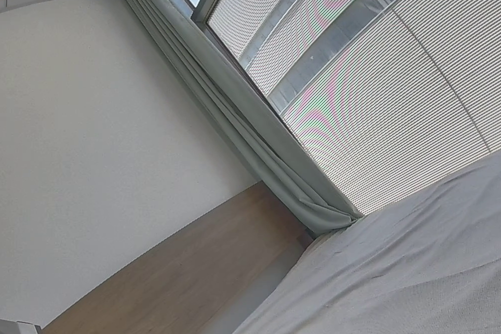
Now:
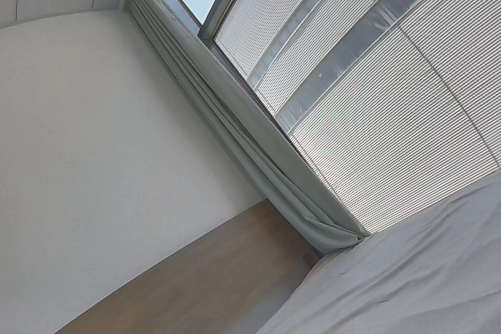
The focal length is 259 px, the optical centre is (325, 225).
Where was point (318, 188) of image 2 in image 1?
[312, 169]
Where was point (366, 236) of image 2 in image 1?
[359, 217]
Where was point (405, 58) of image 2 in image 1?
[399, 41]
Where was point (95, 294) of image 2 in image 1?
[95, 278]
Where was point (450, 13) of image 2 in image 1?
out of view
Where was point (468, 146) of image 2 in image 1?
[459, 130]
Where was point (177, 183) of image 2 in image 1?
[172, 166]
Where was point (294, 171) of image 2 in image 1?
[289, 153]
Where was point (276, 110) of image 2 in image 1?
[267, 92]
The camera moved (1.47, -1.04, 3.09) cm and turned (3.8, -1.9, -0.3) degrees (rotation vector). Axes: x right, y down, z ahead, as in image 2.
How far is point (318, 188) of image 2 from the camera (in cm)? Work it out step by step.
Match in image 1: (312, 169)
Lens distortion: small
With the camera's turn undone = (312, 169) rotated by (-3.8, 1.9, 0.3) degrees = (321, 187)
Disparity in x = 321 - 318 = 3 px, too small to triangulate
Depth by eye ~ 132.1 cm
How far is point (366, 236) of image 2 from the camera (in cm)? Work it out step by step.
Match in image 1: (359, 217)
Lens distortion: small
With the camera's turn undone = (359, 217) rotated by (-3.8, 1.9, 0.3) degrees = (368, 234)
Disparity in x = 368 - 366 = 2 px, too small to triangulate
Depth by eye ~ 135.4 cm
